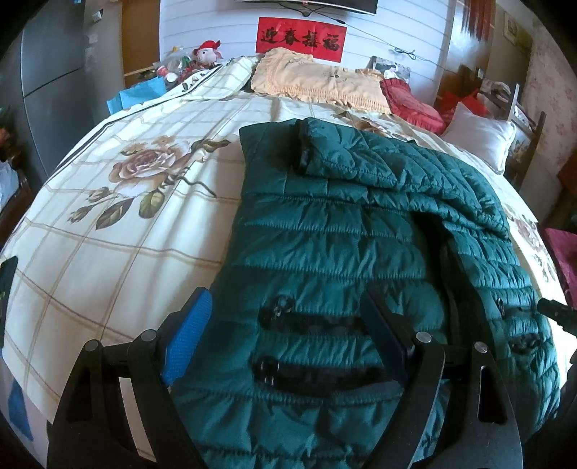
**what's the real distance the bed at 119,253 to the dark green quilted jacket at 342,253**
9.5 inches or so.

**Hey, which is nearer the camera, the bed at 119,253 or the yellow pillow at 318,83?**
The bed, it seems.

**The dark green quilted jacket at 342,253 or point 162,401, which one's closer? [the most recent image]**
Going with point 162,401.

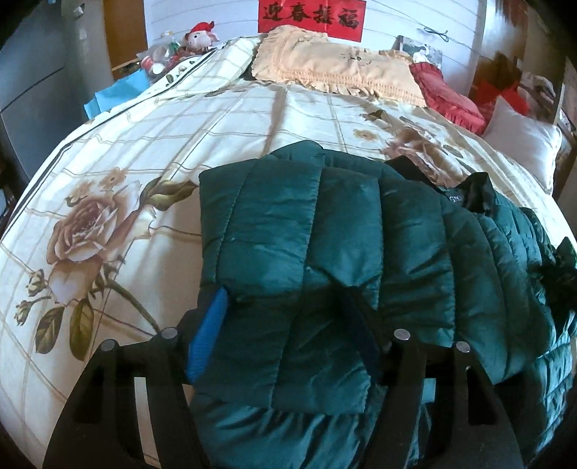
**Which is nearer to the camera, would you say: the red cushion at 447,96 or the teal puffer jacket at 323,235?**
That's the teal puffer jacket.

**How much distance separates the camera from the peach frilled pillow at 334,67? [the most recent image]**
I'd say 24.8 inches.

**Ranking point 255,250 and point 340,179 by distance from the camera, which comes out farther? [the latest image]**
Point 340,179 is the more distant one.

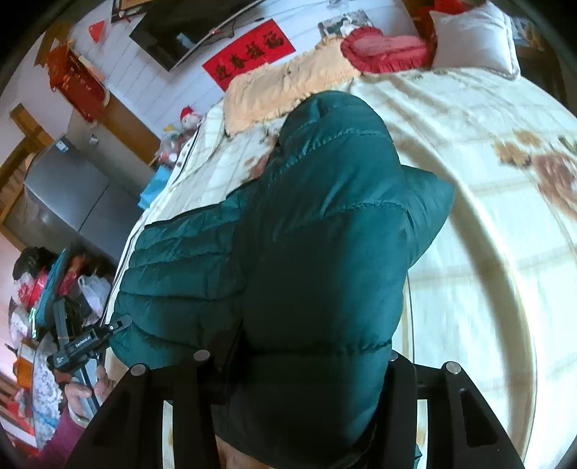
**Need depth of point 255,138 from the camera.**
22.4 inches from the camera.

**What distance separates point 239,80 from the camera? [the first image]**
32.1 inches from the camera.

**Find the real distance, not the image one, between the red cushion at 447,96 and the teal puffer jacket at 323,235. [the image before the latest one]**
Looks like 36.8 inches.

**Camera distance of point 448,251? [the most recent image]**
I'd estimate 6.3 inches.

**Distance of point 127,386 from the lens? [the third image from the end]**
The camera is 4.5 inches from point 127,386.

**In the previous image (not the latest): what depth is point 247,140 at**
It's about 11.7 inches away.

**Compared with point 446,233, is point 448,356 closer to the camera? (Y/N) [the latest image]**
Y

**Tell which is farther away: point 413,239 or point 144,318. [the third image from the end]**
Point 413,239 is farther.

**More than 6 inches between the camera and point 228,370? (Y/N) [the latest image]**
N

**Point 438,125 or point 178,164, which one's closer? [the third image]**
The closer one is point 438,125.

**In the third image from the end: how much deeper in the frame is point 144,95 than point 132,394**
It's 23.0 inches deeper.

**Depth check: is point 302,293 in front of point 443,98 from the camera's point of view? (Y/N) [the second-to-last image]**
Y

